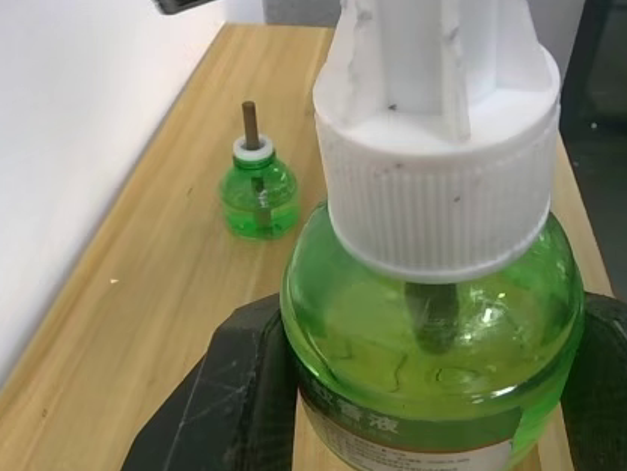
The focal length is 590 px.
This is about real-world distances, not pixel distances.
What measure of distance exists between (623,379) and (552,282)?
1.4 cm

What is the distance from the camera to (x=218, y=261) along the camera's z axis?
0.339 metres

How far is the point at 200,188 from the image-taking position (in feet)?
1.290

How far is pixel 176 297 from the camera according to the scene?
0.320 metres

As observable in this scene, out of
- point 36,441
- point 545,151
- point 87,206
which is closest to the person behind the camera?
point 545,151

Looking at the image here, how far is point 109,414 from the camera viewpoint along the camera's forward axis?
0.267m

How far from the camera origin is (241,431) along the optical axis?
62 millimetres

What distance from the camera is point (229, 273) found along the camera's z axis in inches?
13.03

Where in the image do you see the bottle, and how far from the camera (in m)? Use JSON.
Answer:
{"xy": [430, 352], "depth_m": 0.068}

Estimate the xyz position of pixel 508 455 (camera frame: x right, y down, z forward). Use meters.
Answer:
(0.027, 0.031, 0.079)

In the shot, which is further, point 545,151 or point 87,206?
point 87,206

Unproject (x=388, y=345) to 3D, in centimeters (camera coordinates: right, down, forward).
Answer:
(0.9, 1.3, 6.9)

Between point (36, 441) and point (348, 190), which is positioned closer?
point (348, 190)

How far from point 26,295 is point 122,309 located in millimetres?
46

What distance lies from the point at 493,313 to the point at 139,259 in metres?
0.303

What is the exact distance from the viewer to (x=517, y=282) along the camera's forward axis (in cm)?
6.6

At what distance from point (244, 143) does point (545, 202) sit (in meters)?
0.281

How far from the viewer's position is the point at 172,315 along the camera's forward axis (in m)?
0.310
